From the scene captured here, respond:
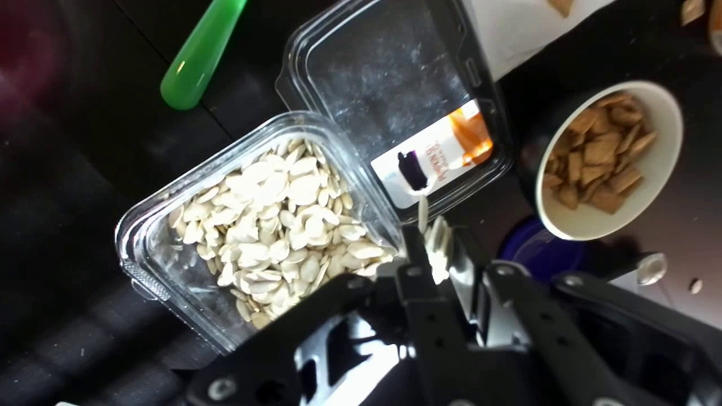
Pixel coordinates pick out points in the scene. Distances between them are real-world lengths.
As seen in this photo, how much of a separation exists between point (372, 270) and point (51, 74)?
22.6 centimetres

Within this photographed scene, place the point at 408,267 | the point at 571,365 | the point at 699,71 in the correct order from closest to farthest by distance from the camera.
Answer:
the point at 571,365, the point at 408,267, the point at 699,71

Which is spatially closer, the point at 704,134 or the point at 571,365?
the point at 571,365

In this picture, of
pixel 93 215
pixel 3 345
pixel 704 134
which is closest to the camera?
pixel 93 215

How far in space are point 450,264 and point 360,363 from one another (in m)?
0.061

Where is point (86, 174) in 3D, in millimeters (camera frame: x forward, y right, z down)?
(262, -175, -20)

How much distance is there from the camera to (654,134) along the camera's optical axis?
0.978 ft

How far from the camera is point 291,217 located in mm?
268

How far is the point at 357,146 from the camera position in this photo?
29.9 centimetres

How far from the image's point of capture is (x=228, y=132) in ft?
0.898

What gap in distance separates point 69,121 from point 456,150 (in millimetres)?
258

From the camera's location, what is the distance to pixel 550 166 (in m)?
0.326

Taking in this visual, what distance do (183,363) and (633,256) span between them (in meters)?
0.446

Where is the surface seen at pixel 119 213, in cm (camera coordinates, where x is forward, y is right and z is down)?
(27.8, -16.4, 0.5)

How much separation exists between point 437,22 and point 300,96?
10.3 cm

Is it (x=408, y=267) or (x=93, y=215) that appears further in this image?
(x=93, y=215)

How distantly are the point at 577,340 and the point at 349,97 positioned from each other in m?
0.225

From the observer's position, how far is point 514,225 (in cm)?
37.6

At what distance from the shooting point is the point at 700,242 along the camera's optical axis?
0.450m

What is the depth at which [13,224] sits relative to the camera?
10.35 inches

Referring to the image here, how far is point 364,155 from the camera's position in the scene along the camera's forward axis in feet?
0.995

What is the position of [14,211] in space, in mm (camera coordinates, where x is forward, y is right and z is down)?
(260, -219, 3)

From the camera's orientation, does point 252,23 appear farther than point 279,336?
Yes
